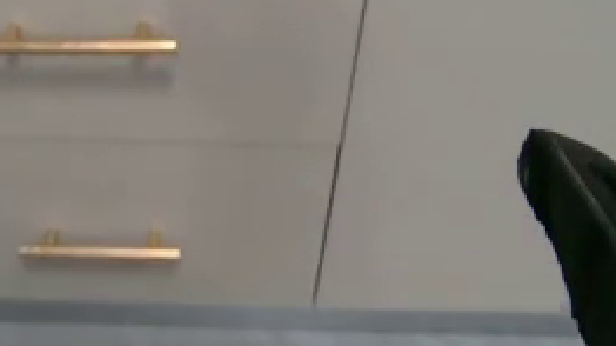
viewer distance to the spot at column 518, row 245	779 millimetres.
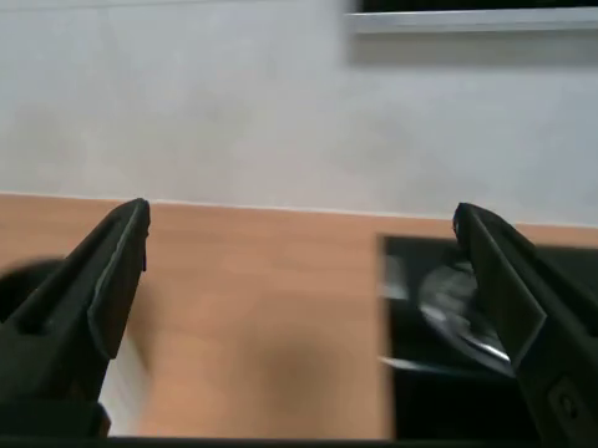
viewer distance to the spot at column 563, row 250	759 millimetres.
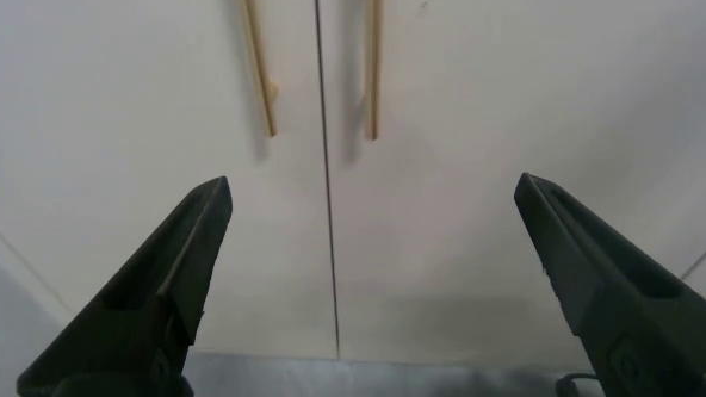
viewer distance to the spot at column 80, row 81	280 millimetres.
